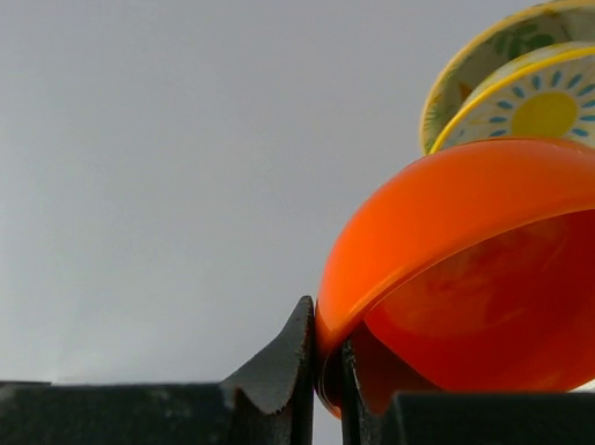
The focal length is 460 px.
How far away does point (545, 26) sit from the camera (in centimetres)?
18.3

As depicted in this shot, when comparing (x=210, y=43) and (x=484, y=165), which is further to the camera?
(x=210, y=43)

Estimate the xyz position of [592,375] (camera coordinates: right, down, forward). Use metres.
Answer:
(0.104, 0.054, 0.149)

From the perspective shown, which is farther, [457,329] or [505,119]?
[505,119]

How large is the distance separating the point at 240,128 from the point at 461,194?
0.394m

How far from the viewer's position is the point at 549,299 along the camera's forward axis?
160 mm

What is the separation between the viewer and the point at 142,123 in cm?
48.5

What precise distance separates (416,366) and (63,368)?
3.044 ft

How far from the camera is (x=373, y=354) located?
94mm

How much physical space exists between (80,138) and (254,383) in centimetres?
49.8

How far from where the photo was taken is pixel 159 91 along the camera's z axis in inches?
18.02

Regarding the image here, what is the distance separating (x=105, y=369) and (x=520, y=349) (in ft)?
2.952

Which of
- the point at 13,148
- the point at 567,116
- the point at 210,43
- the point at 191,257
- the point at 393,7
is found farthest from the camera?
the point at 191,257

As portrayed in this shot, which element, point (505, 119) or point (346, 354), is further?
point (505, 119)

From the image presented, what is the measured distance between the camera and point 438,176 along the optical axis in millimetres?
108

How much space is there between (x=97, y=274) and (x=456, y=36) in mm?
566

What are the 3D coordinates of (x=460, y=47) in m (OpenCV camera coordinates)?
(0.138, -0.148, 0.381)

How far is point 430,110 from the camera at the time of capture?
21.8 cm

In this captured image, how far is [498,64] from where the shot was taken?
19.6 centimetres

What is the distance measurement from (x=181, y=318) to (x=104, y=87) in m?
0.401

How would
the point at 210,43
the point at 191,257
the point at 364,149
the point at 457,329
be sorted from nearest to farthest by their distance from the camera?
the point at 457,329 → the point at 210,43 → the point at 364,149 → the point at 191,257

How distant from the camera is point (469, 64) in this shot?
0.198 m

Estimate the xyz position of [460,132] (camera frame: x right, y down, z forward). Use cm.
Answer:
(7.7, -4.3, 21.2)
